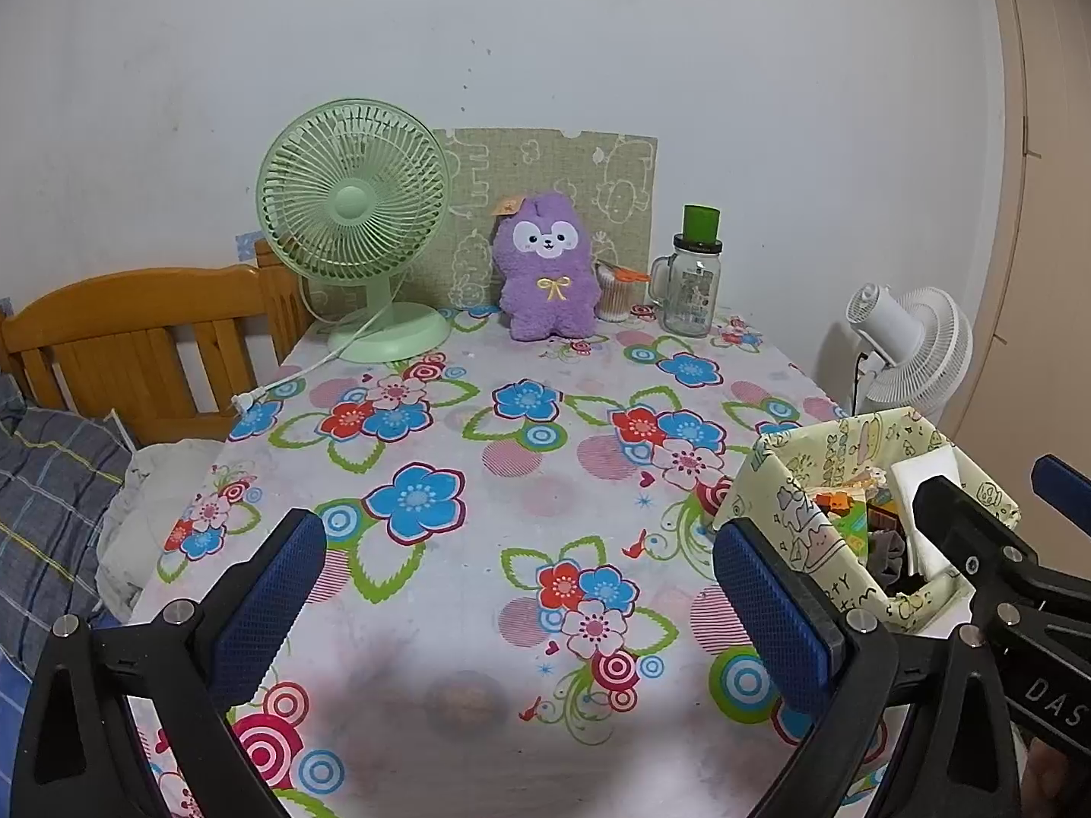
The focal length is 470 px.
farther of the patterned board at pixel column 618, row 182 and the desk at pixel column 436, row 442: patterned board
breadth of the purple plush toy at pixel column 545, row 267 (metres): 0.133
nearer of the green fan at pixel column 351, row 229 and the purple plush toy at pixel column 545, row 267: green fan
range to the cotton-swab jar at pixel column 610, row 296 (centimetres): 69.0
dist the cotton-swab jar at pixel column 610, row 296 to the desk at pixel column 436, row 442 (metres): 0.379
